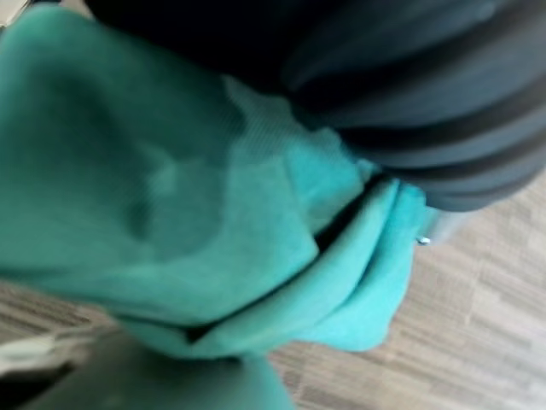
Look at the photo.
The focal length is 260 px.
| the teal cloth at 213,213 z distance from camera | 0.065 meters. |
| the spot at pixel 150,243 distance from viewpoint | 0.061 meters. |
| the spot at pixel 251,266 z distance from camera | 0.068 meters. |
